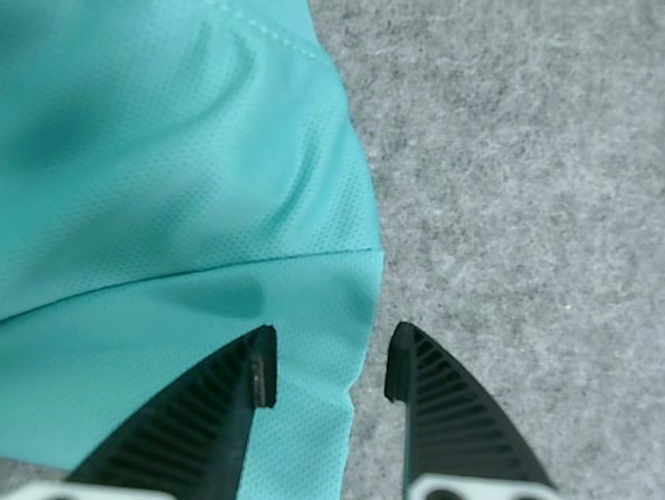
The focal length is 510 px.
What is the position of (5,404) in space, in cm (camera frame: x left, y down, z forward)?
(8.7, 4.1, 13.5)

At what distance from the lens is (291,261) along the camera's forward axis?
13.4 cm

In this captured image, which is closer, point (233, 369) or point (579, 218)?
point (233, 369)

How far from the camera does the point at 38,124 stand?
126mm

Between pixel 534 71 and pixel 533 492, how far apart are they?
0.365ft

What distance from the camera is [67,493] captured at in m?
0.071

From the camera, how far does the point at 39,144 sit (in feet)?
0.415

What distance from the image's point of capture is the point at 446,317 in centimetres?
14.3

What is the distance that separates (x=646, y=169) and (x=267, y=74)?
0.107m

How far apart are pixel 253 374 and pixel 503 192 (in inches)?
3.30

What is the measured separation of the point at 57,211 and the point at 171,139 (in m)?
0.033

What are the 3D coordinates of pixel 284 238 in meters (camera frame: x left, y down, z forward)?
(0.012, -0.003, 0.130)

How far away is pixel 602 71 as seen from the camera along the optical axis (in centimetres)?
14.2

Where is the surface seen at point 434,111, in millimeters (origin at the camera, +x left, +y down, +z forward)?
(-28, -38, 141)

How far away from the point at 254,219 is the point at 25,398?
0.077 metres

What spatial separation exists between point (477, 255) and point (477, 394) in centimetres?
5.3

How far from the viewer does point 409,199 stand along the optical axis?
0.141 metres

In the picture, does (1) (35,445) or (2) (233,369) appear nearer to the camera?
(2) (233,369)

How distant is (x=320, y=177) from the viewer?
0.423 feet

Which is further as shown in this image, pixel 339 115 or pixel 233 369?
pixel 339 115

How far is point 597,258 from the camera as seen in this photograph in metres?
0.144
